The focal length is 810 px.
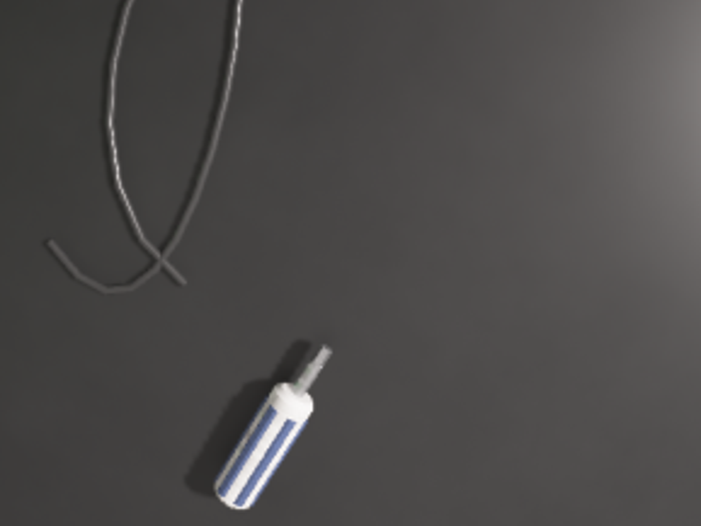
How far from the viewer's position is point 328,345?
42.7 cm

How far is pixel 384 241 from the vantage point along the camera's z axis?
1.351ft

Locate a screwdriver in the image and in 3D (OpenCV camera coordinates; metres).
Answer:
(268,437), at (-0.044, 0.091, 0.415)

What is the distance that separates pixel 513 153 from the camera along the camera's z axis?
39.8 cm

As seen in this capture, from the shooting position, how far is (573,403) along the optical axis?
42.8 cm

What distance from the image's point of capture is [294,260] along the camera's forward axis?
41.7 cm
